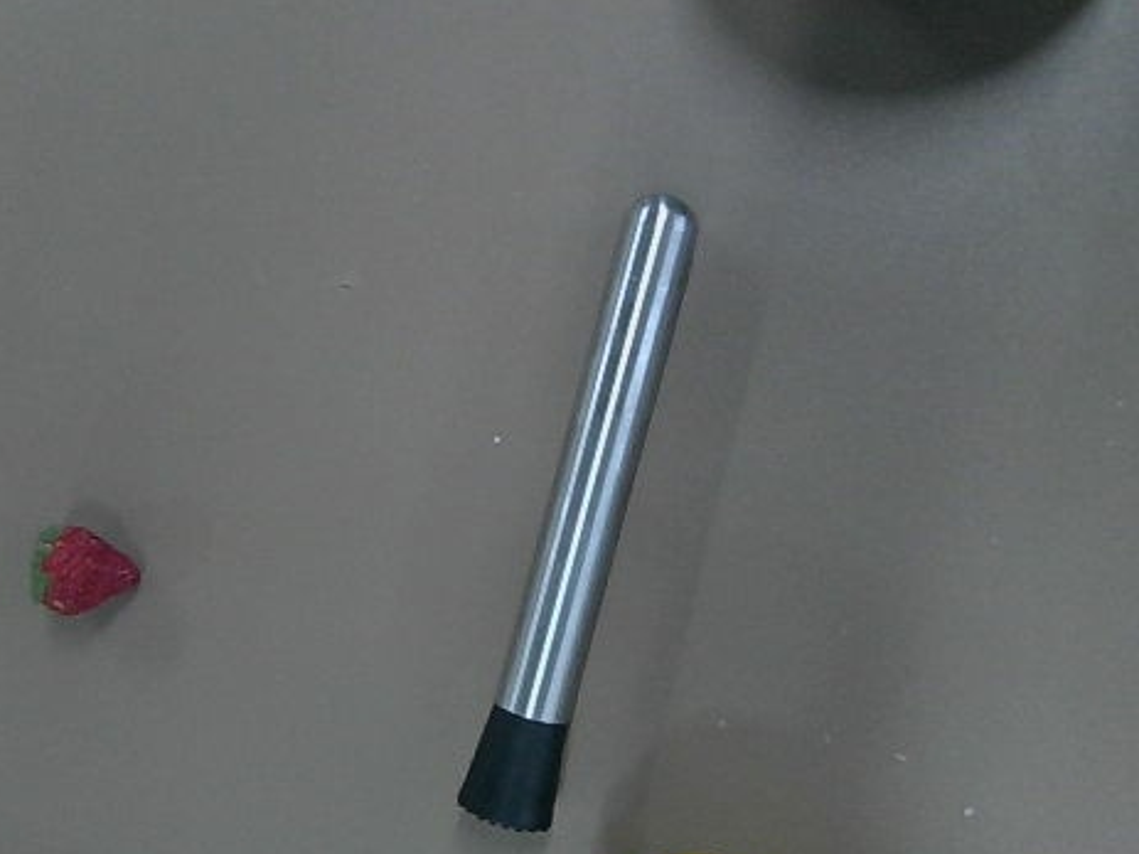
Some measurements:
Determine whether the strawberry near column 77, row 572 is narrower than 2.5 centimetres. nope
